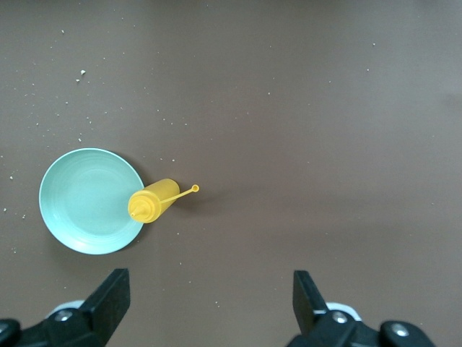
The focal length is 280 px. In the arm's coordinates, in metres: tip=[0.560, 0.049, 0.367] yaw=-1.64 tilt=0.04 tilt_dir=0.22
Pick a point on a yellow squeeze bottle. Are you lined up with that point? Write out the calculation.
Yellow squeeze bottle: at (149, 202)
Spot straight below the gripper: (227, 190)
Gap right in the image ≈ -0.104 m
Gap up in the image ≈ 0.006 m (measured parallel to the ground, though from here the point appears below the landing spot)
Image right, in the arm's axes = (cos(yaw), sin(yaw)) = (cos(-1.64), sin(-1.64)) = (-0.069, -0.998)
Image up, in the arm's axes = (-sin(yaw), cos(yaw)) = (0.998, -0.069)
Move = gap right × image right + gap up × image up = -0.104 × (-0.069, -0.998) + 0.006 × (0.998, -0.069) = (0.013, 0.103) m
New position = tip + move = (0.560, 0.049) + (0.013, 0.103) = (0.573, 0.152) m
Length of the move = √(0.013² + 0.103²) = 0.104 m
Lined up (within 0.02 m)? 0.104 ≥ 0.02, so no
